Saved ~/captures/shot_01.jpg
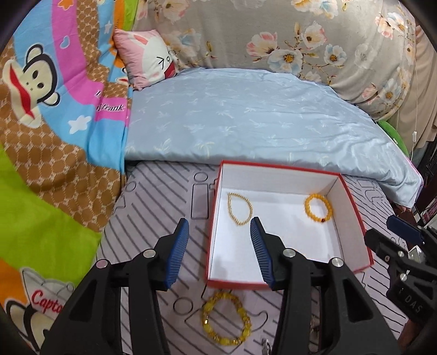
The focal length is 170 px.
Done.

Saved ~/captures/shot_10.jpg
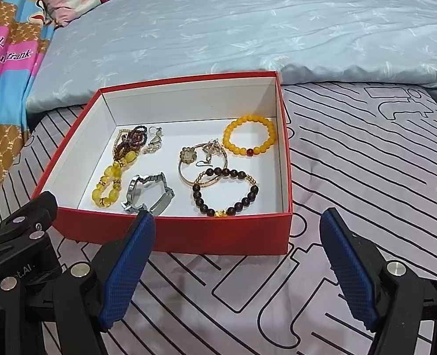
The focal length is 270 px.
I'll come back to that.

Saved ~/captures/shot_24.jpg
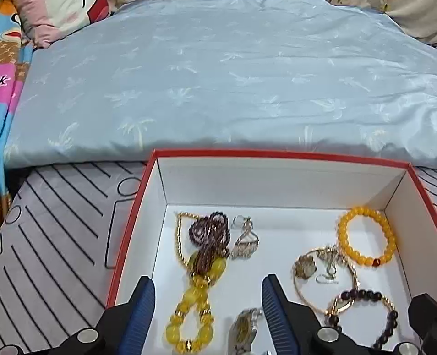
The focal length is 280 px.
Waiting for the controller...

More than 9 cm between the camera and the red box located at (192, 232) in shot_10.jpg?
Yes
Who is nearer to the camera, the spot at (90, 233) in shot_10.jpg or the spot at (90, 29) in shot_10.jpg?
The nearer one is the spot at (90, 233) in shot_10.jpg.
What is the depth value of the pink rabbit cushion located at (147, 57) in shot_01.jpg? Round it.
Somewhere near 58 cm.
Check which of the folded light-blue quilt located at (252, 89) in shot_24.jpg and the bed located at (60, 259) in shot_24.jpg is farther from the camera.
The folded light-blue quilt is the more distant one.
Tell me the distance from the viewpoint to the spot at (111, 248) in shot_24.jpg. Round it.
I'd say 22 cm.
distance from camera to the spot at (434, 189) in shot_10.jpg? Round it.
Approximately 22 cm.
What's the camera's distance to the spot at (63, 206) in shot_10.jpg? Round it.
26 cm.
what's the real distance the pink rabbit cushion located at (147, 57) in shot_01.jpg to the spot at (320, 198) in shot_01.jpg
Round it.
85 cm
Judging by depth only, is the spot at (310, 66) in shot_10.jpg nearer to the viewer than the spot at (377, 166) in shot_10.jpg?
No
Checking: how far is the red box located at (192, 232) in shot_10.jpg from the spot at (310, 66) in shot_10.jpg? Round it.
I'd say 28 cm.
